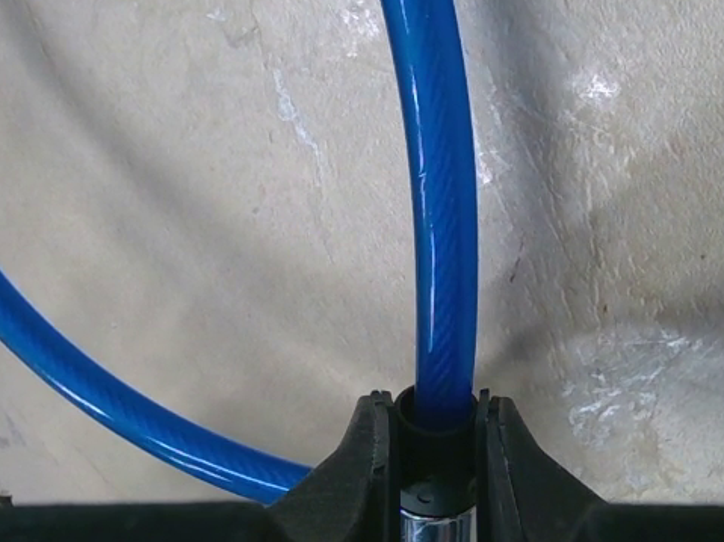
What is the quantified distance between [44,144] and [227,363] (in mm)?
97

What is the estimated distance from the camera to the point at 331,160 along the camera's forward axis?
16.8 cm

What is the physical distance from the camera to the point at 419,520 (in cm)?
13.5

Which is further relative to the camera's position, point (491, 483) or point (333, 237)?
point (333, 237)

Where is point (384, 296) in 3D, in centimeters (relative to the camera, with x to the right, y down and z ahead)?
(0.7, 0.7, 18.0)

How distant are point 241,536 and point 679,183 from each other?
11.2 centimetres

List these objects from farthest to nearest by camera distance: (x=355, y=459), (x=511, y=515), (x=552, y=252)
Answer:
(x=552, y=252) → (x=355, y=459) → (x=511, y=515)

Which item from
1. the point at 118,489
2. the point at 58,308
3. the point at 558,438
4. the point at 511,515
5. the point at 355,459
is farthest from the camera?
the point at 118,489

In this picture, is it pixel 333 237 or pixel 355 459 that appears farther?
pixel 333 237

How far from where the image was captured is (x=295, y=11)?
0.501 feet

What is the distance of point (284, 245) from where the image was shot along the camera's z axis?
194mm

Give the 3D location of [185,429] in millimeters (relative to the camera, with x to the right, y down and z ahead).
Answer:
(-45, 41, 175)

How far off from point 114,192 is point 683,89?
183 mm

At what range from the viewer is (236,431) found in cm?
26.3

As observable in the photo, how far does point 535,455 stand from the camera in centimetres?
11.1

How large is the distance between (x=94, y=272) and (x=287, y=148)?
5.01 inches

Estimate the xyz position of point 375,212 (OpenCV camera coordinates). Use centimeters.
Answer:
(0.4, -1.5, 16.7)

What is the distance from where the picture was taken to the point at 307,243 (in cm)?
18.8

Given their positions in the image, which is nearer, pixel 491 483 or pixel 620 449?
pixel 491 483

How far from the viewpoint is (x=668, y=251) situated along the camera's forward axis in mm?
126

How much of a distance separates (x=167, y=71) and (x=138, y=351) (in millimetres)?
130

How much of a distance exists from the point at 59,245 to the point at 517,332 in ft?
0.629

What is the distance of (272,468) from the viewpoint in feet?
0.549
